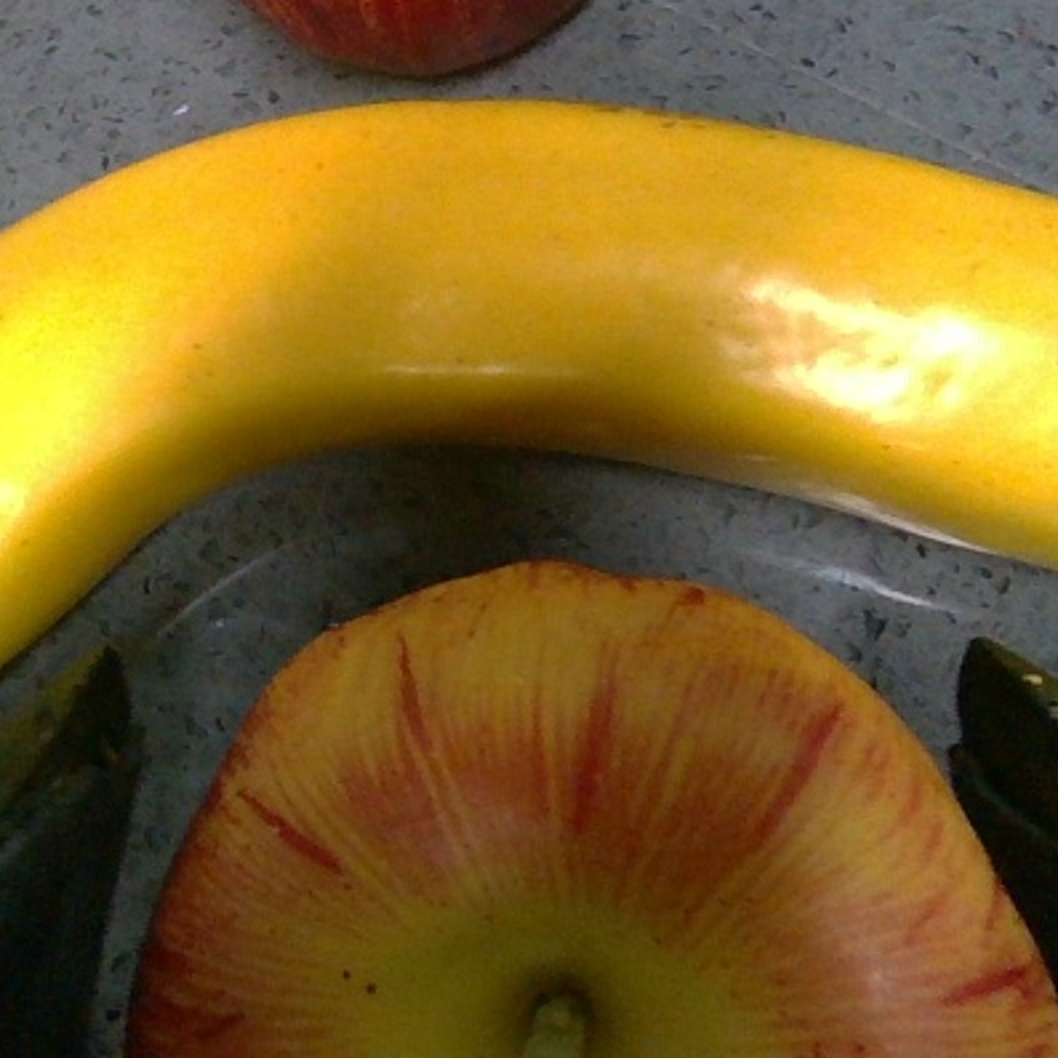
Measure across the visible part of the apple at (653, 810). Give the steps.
Real span ≈ 5.3 cm
Edge pixels: (203, 810), (960, 810)
Span in pixels = 960 − 203 = 757 px
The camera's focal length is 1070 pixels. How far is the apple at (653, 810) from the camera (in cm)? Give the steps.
Distance from the camera = focal length × real span ÷ span in pixels = 1070 × 5.3 ÷ 757 = 7.5 cm
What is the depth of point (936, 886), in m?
0.067
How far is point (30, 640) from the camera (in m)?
0.128
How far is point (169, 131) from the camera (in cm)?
16.7
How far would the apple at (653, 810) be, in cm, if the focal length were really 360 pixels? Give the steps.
Distance from the camera = focal length × real span ÷ span in pixels = 360 × 5.3 ÷ 757 = 2.5 cm
